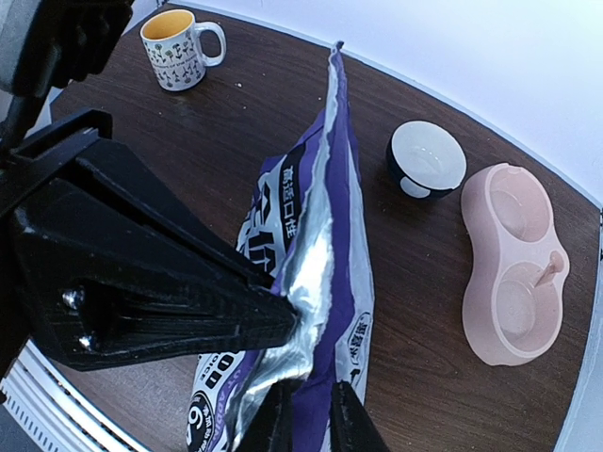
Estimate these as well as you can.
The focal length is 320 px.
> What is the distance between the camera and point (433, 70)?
roughly 51.4 cm
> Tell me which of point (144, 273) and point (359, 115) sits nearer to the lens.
point (144, 273)
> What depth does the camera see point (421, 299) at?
roughly 39.0 cm
